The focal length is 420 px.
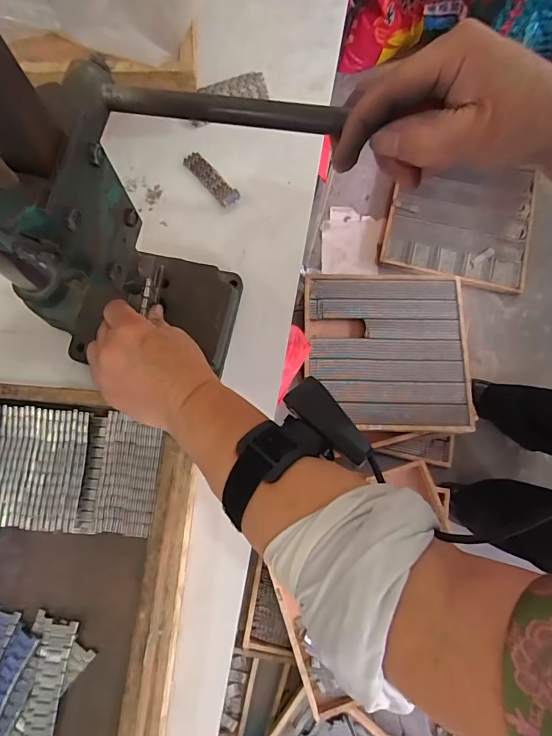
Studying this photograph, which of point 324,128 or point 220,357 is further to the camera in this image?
point 220,357

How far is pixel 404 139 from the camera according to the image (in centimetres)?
20.9

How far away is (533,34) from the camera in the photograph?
44.29 inches

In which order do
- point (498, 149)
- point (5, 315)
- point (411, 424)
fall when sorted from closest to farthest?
point (498, 149) → point (5, 315) → point (411, 424)

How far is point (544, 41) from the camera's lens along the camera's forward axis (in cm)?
114.6

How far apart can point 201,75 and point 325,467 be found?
1.534ft

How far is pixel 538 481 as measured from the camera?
1.112 metres

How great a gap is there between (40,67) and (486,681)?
1.629ft

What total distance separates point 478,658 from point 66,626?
0.953 feet

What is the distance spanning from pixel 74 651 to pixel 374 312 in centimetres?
94.5

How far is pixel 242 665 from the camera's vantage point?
0.979 m

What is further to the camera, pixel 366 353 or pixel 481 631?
pixel 366 353

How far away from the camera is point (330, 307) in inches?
42.98

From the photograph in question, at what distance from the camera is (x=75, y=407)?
34.2cm

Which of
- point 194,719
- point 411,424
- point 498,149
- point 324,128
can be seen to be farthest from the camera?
point 411,424

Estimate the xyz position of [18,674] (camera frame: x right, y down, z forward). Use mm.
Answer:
(-189, 224, 309)

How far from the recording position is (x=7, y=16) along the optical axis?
34.2 cm

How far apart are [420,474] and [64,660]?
0.797 meters

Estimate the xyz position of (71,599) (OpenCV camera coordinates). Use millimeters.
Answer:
(-158, 179, 326)

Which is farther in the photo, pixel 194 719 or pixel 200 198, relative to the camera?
pixel 200 198

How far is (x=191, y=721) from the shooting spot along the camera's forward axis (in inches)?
13.26

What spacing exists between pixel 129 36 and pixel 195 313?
0.243m

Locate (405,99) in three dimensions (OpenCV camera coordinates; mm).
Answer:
(64, -132, 208)
